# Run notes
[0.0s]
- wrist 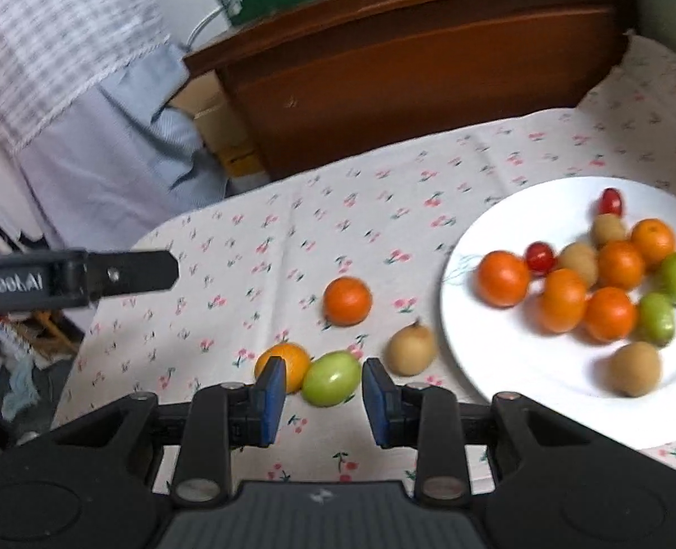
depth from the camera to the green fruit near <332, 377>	23 cm
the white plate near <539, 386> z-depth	19 cm
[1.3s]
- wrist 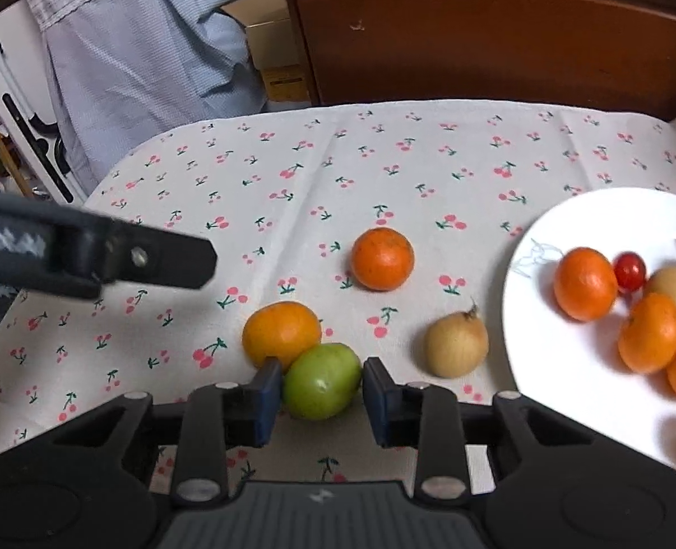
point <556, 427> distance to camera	7 cm
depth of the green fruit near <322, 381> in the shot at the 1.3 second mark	14 cm
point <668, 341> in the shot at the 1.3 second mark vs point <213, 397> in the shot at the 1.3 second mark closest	Point <213, 397> in the shot at the 1.3 second mark
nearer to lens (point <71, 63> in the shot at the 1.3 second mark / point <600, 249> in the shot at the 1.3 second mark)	Point <600, 249> in the shot at the 1.3 second mark
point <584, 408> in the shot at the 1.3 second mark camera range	14 cm
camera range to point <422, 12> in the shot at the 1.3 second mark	32 cm
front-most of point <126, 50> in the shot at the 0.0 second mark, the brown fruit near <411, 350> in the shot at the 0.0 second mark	The brown fruit near <411, 350> in the shot at the 0.0 second mark
